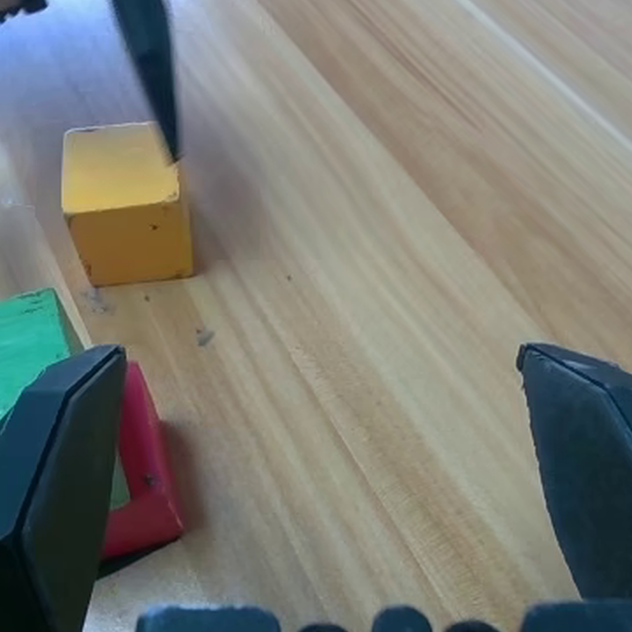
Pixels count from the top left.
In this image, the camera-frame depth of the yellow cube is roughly 22.3 cm.
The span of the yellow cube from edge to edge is 3.9 cm.
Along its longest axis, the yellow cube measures 5.5 cm.
